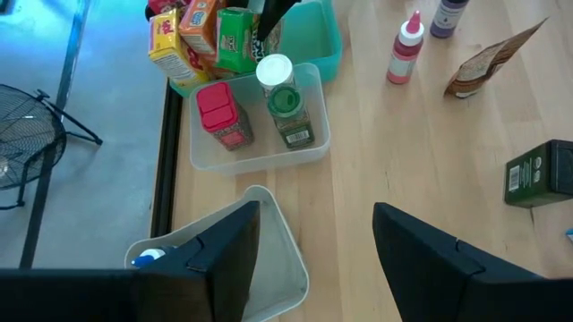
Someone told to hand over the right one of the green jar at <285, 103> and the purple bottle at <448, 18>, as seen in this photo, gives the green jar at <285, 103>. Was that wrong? yes
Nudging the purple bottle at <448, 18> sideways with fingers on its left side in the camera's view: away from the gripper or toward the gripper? away from the gripper
